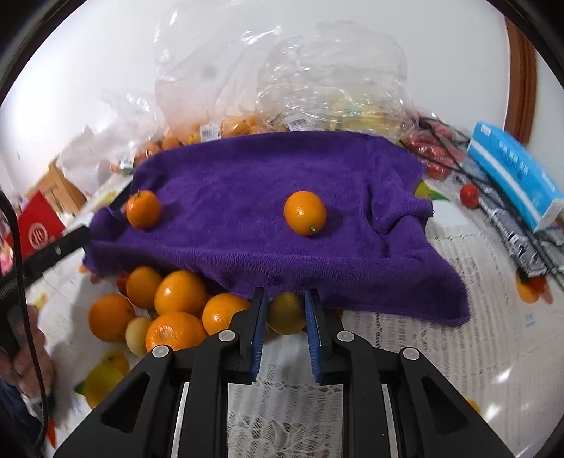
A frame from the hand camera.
Find the depth of the point at column 170, row 270. Answer in m.
Answer: 0.141
What's the camera depth reading for the point at column 232, row 347? Answer in m.
Answer: 0.074
What's the depth to the point at column 460, row 148? Answer in m.
Answer: 0.217
ok so the point at column 219, row 411 and the point at column 124, row 317, which one is further away from the camera in this shot
Answer: point at column 124, row 317
Tell me how far it is between the point at column 170, row 270 and the point at column 183, row 175. Answer in m.
Answer: 0.199
